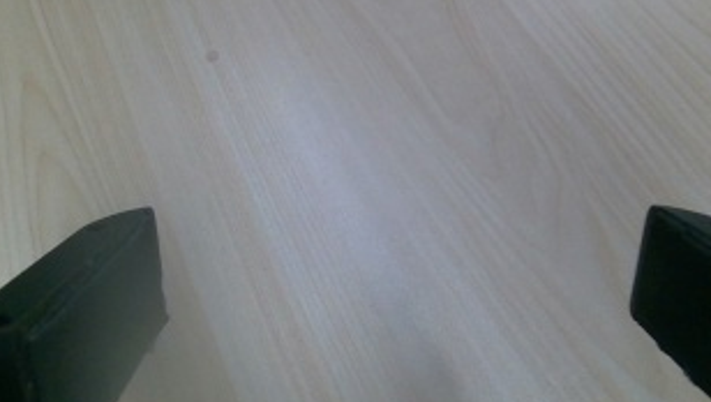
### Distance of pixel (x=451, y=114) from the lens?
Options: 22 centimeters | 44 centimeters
22 centimeters

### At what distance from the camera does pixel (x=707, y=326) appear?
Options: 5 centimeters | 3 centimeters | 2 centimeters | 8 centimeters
8 centimeters

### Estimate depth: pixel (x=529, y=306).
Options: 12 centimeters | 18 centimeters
18 centimeters

